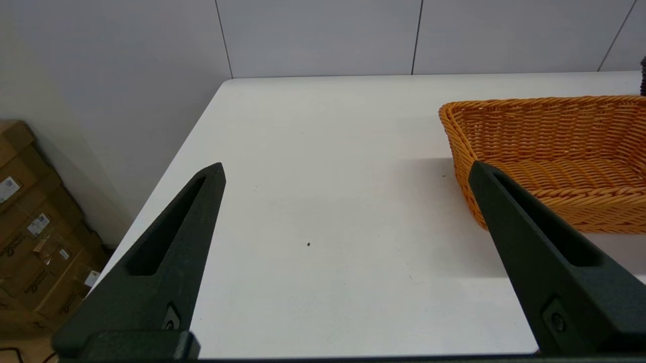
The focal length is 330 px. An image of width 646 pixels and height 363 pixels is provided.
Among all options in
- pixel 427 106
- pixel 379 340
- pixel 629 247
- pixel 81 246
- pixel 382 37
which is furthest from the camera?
pixel 81 246

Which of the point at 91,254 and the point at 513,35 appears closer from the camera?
the point at 513,35

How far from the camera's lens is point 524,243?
8.8 cm

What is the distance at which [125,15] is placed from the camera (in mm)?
609

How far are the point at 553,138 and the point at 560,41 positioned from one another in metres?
0.381

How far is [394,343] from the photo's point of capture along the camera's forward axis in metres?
0.282

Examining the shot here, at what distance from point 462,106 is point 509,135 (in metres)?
0.082

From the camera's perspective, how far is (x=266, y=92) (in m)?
0.644

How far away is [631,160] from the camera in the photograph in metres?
0.427

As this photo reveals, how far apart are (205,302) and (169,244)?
259 mm

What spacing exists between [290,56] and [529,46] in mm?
500

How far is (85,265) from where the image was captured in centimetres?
106.4

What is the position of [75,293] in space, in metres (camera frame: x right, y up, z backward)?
(-0.806, -0.346, -1.032)

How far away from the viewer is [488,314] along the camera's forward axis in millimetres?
301

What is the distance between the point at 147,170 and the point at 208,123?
43.0 centimetres

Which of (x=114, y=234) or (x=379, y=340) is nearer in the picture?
(x=379, y=340)

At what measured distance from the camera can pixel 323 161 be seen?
1.564 ft

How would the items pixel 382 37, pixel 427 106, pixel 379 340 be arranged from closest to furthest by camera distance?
pixel 379 340, pixel 427 106, pixel 382 37

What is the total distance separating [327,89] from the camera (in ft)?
2.131

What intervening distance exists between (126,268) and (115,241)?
1243mm

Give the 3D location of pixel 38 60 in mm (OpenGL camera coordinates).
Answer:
(-599, 261, -669)

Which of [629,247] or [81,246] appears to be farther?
[81,246]

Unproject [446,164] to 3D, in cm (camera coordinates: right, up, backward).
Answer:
(17.3, 3.1, -47.1)
